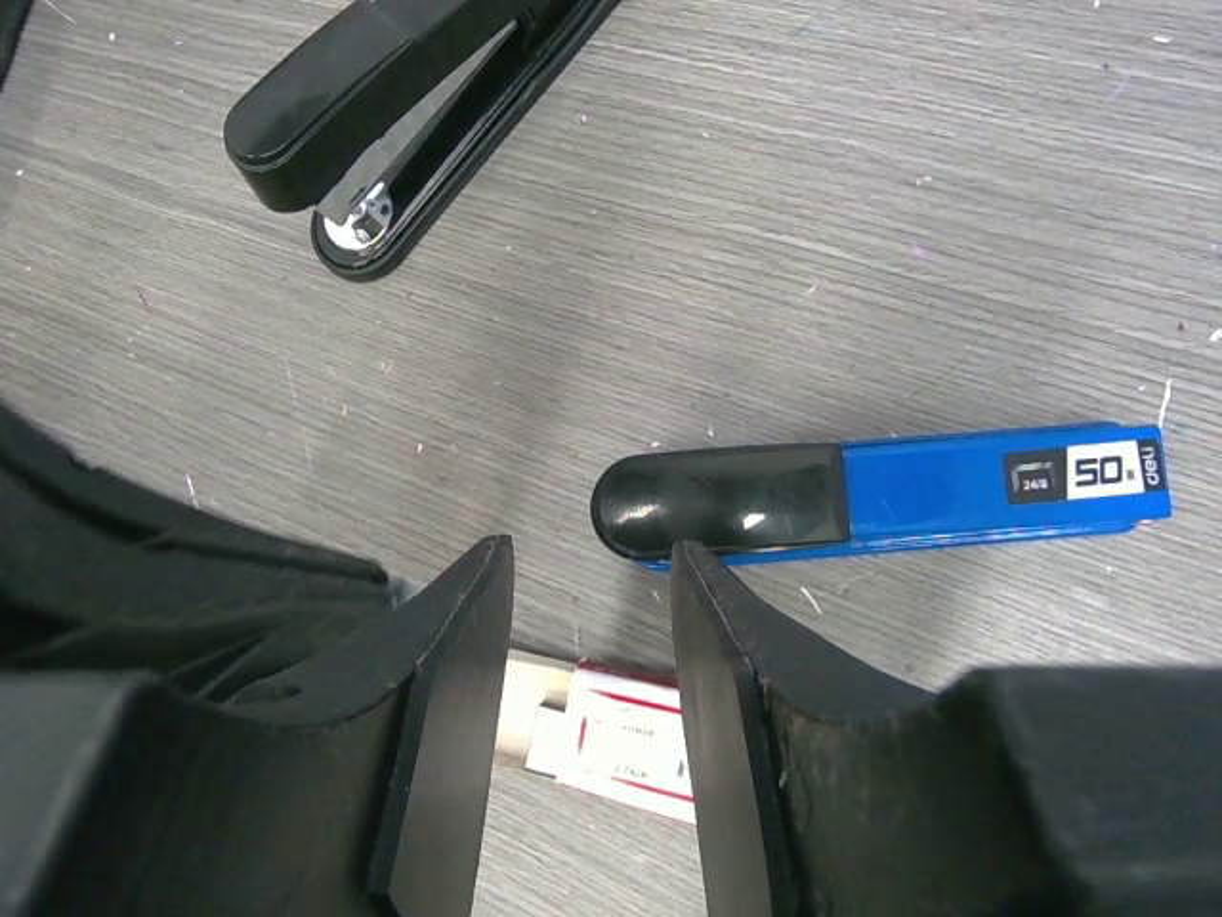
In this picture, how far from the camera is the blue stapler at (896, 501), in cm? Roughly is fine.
approx. 19cm
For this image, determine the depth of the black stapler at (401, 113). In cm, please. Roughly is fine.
approx. 24cm
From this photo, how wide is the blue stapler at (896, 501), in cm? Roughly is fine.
approx. 3cm
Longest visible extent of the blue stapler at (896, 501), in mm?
approx. 143mm
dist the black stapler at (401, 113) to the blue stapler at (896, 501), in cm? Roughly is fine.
approx. 19cm
